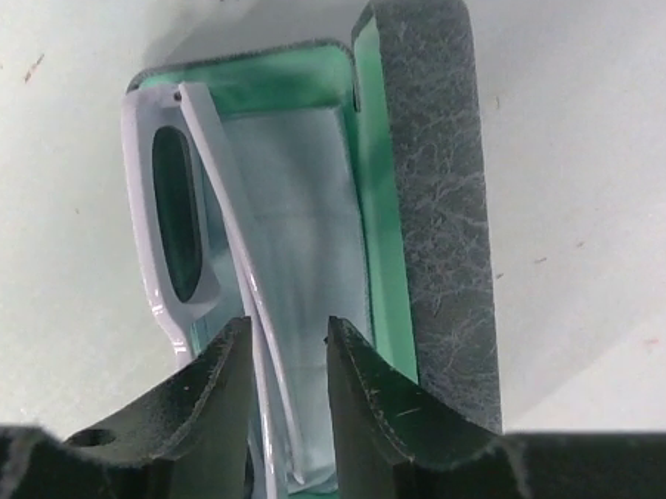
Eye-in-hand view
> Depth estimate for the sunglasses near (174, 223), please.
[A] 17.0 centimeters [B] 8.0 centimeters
A
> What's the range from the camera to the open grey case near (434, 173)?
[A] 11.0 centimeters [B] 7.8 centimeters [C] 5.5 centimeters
A
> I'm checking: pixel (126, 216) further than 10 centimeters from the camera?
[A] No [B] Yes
B
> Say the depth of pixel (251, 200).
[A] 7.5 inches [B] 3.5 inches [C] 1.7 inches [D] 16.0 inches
A
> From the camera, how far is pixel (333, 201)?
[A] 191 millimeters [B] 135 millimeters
A
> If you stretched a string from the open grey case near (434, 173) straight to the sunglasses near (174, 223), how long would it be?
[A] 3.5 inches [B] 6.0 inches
A
